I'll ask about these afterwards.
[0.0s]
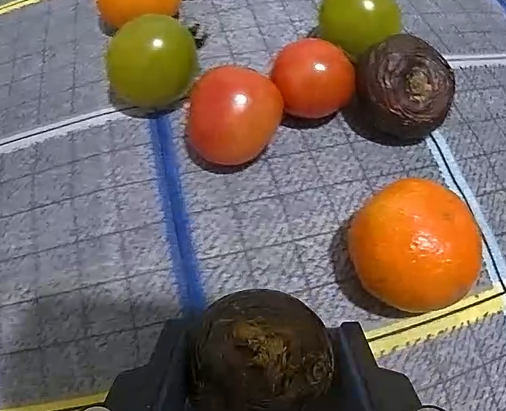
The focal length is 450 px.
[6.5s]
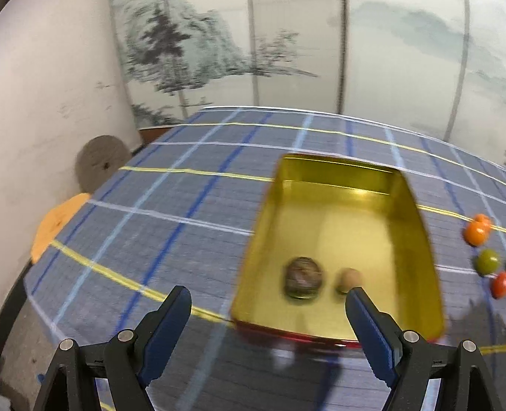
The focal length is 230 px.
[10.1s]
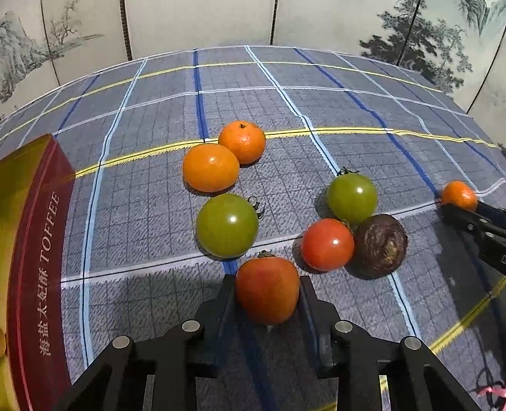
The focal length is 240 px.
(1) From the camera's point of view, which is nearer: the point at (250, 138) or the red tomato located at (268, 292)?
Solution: The red tomato located at (268, 292).
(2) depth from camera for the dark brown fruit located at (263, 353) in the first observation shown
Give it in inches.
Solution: Roughly 3.9 inches.
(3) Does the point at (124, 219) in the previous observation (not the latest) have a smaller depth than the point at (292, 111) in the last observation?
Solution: No.
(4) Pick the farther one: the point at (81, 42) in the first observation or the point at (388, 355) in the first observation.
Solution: The point at (81, 42) in the first observation.
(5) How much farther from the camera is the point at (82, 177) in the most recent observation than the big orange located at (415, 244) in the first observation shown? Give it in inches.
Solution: 2.6 inches.
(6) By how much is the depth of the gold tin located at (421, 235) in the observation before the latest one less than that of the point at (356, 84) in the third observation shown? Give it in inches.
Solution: 5.1 inches.
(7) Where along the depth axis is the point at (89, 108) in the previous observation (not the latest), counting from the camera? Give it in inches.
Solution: Roughly 45.7 inches.
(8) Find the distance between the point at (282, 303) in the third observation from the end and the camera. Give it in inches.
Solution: Roughly 4.4 inches.
